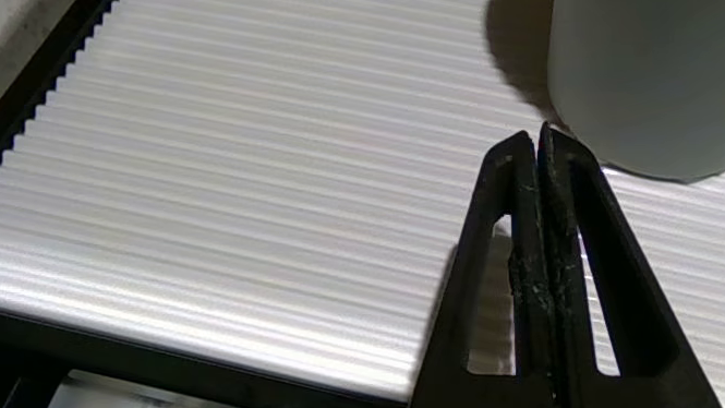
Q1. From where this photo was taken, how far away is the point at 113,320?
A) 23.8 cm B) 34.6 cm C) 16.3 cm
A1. C

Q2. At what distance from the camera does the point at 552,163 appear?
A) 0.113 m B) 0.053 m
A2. A

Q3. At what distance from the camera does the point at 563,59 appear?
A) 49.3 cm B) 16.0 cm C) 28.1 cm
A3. B

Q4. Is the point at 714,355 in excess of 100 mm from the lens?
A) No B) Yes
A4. B

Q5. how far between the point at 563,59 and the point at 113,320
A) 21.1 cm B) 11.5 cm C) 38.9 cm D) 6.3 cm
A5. B

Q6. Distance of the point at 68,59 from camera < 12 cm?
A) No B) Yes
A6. A

